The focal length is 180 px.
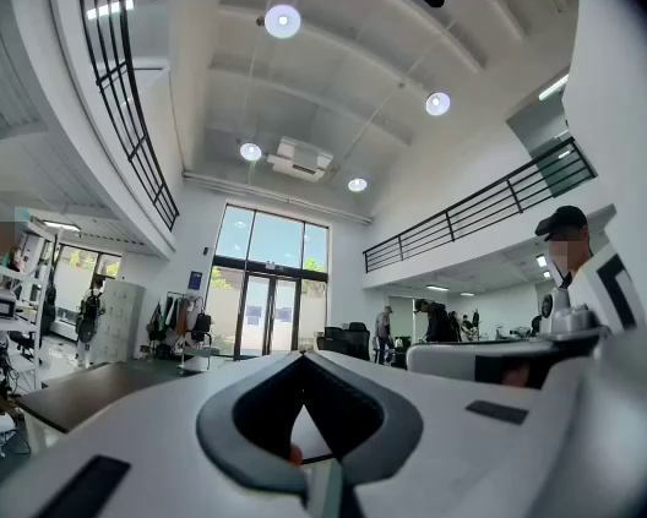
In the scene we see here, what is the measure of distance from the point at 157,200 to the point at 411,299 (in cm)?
893.8

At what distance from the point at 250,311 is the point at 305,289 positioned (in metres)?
1.856

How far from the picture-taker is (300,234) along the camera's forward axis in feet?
20.776

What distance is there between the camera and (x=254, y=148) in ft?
12.985

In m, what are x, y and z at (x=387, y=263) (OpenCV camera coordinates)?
(2.069, 0.154, 5.843)

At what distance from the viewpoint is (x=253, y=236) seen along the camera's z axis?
544.8 centimetres

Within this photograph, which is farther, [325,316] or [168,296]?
[325,316]

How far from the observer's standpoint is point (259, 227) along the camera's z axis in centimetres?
564.5

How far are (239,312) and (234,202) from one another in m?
3.358

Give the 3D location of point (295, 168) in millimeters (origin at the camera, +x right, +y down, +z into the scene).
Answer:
(-668, -2322, 4400)

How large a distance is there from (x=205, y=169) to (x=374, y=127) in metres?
5.250

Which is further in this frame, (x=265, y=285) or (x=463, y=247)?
(x=265, y=285)

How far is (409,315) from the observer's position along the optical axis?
23.243ft

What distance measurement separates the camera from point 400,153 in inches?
215.88

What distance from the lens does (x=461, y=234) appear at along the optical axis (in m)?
3.851

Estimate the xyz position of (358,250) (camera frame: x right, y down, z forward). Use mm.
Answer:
(1298, -319, 6841)

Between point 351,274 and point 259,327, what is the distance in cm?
347.0

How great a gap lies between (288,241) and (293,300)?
1942 millimetres

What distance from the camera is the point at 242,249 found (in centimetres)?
515.3

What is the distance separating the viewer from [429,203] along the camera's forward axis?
15.279 ft

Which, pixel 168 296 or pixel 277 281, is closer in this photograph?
pixel 168 296
